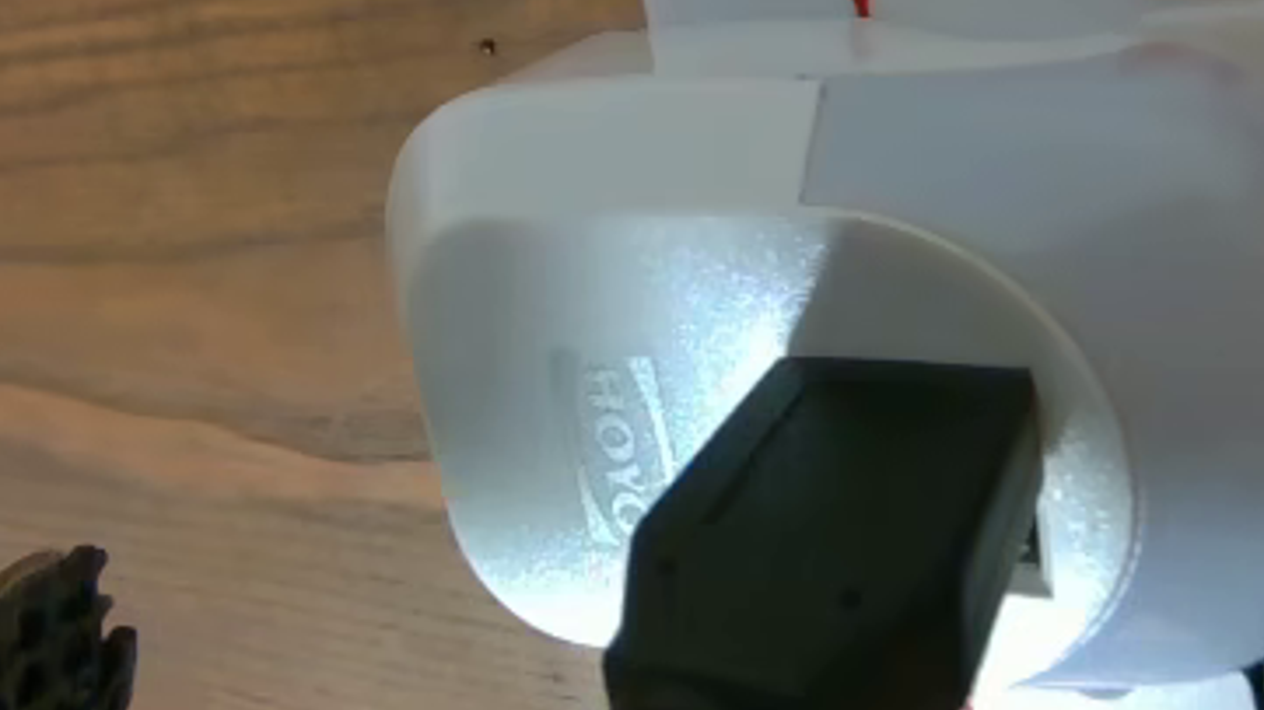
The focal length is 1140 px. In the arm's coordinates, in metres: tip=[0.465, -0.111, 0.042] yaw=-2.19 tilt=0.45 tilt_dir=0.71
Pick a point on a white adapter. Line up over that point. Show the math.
White adapter: pixel (849, 344)
Spot straight below the gripper: (624, 614)
Error right in the image ~ 0.019 m
Error up in the image ~ 0.032 m
Image right, in the arm's axes = (cos(yaw), sin(yaw)) = (cos(-2.19), sin(-2.19)) = (-0.580, -0.814)
Image up, in the arm's axes = (-sin(yaw), cos(yaw)) = (0.814, -0.580)
Move = error right * image right + error up * image up = 0.019 * (-0.580, -0.814) + 0.032 * (0.814, -0.580) = (0.015, -0.034) m
Target = tip + move = (0.465, -0.111) + (0.015, -0.034) = (0.480, -0.145) m
Length of the move = sqrt(0.015**2 + (-0.034)**2) = 0.037 m
Lined up before moving (within 0.02 m)? 0.037 >= 0.02, so no
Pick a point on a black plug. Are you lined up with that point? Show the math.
Black plug: pixel (831, 536)
Spot straight below the gripper: (624, 614)
Error right in the image ~ 0.023 m
Error up in the image ~ 0.031 m
Image right, in the arm's axes = (cos(yaw), sin(yaw)) = (cos(-2.19), sin(-2.19)) = (-0.580, -0.814)
Image up, in the arm's axes = (-sin(yaw), cos(yaw)) = (0.814, -0.580)
Move = error right * image right + error up * image up = 0.023 * (-0.580, -0.814) + 0.031 * (0.814, -0.580) = (0.012, -0.037) m
Target = tip + move = (0.465, -0.111) + (0.012, -0.037) = (0.477, -0.148) m
Length of the move = sqrt(0.012**2 + (-0.037)**2) = 0.039 m
Lined up (within 0.02 m)? 0.039 >= 0.02, so no
